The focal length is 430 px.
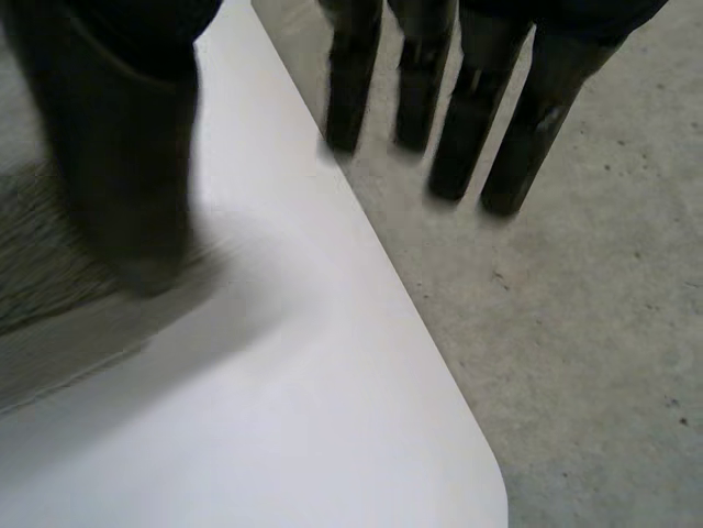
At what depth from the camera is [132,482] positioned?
0.152 m

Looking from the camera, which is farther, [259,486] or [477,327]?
[477,327]

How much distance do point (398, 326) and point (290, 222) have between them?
175 mm

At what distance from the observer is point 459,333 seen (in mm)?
540

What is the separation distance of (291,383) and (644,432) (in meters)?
0.452

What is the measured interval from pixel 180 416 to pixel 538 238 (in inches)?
17.06

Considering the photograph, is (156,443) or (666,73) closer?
(156,443)

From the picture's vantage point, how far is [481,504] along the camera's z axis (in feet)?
1.403

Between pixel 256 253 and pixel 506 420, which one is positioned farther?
pixel 506 420

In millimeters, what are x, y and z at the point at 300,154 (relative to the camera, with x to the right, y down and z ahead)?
(-49, -110, 452)

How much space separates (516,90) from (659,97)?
0.448 ft

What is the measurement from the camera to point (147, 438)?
0.164 metres

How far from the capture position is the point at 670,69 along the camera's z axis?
425 millimetres

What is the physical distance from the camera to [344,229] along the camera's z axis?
461mm

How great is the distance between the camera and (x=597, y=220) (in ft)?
1.537

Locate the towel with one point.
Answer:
[33,253]

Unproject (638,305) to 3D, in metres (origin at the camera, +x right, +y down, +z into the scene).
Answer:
(0.317, 0.049, 0.468)

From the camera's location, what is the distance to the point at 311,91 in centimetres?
55.5
